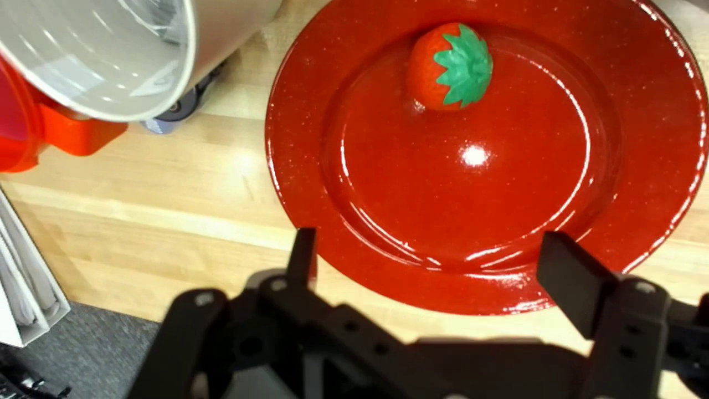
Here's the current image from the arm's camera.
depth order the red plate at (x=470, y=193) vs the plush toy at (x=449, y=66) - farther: the red plate
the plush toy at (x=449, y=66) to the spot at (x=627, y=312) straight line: 0.135 m
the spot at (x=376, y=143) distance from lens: 0.273 m
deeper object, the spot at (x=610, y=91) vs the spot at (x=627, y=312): the spot at (x=610, y=91)
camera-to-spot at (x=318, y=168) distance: 0.277 m
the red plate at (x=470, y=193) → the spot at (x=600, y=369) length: 0.205 m
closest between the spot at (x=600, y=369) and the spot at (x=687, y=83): the spot at (x=600, y=369)
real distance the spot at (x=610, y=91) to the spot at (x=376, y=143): 0.135 m
